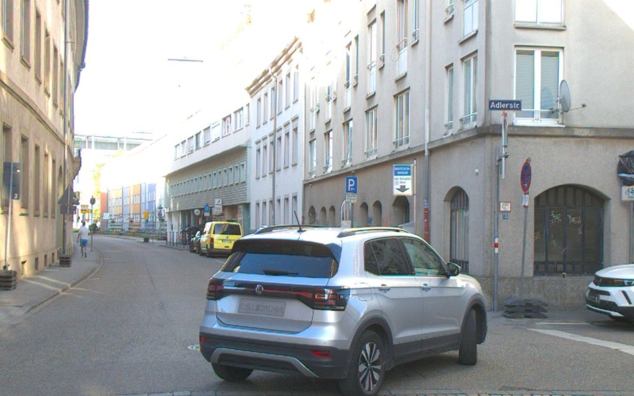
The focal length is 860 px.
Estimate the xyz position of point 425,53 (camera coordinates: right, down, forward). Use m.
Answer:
(2.78, -3.54, 22.26)

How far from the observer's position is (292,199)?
4212 cm

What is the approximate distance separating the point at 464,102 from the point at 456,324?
10.8 m

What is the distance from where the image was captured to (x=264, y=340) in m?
7.82

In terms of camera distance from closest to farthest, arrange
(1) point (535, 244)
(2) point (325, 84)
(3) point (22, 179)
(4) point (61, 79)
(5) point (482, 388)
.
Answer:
(5) point (482, 388) < (1) point (535, 244) < (3) point (22, 179) < (2) point (325, 84) < (4) point (61, 79)

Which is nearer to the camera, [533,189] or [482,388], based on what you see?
[482,388]

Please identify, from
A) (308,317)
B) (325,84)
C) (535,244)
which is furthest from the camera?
(325,84)

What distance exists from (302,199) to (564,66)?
2245 cm

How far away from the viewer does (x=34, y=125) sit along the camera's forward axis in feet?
89.4

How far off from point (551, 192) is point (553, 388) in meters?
10.3

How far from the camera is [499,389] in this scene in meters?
8.68

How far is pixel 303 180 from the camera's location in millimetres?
39775

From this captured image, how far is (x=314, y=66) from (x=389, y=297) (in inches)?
1172

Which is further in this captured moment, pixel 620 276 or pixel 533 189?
pixel 533 189

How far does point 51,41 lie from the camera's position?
3228cm

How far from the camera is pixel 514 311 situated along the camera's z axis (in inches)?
665

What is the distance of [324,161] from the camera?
35129mm

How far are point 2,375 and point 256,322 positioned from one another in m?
3.28

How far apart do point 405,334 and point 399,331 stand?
3.9 inches

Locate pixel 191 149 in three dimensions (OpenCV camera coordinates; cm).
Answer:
(-1119, -411, 7684)

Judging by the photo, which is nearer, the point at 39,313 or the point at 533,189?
the point at 39,313

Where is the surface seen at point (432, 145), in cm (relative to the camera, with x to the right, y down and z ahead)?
(284, -123, 2134)

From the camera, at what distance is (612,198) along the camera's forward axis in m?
18.4
